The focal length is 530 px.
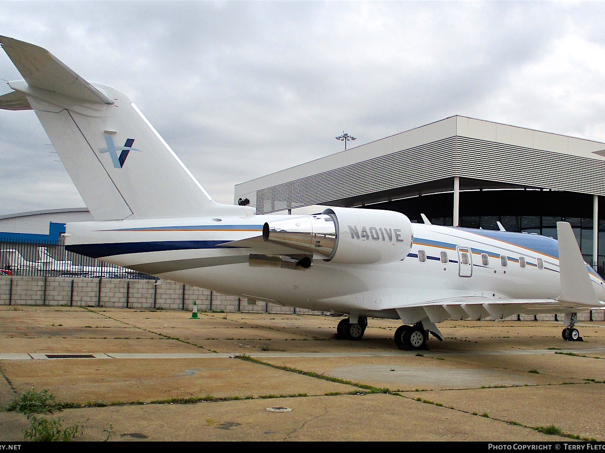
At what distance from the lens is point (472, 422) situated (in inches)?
232

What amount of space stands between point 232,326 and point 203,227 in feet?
19.5

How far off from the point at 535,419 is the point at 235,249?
22.5ft

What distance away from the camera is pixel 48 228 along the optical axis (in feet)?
197

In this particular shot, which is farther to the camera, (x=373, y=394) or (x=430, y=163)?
(x=430, y=163)

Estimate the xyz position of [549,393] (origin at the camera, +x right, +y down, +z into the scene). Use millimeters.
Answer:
(3716, 2515, 7972)

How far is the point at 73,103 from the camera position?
10.4 meters

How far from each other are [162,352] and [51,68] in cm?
568

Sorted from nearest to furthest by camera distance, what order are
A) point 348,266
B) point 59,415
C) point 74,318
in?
point 59,415, point 348,266, point 74,318

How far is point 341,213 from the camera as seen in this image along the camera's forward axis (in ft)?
37.4

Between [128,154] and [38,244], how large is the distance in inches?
492

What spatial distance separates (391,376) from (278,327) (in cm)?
832

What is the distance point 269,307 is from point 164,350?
1209cm

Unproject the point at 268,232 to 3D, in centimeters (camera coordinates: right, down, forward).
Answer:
(-67, 12, 1038)

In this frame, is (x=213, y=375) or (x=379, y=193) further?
(x=379, y=193)

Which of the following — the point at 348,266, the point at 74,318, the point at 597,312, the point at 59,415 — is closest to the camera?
the point at 59,415

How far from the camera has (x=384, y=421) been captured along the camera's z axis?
573 centimetres

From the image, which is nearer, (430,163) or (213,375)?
(213,375)

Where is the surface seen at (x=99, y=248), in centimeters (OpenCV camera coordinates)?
(-408, 44, 1049)

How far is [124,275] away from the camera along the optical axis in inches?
927

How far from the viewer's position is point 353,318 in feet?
46.3

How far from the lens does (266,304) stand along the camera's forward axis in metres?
22.3

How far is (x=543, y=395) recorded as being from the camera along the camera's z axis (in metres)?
7.76
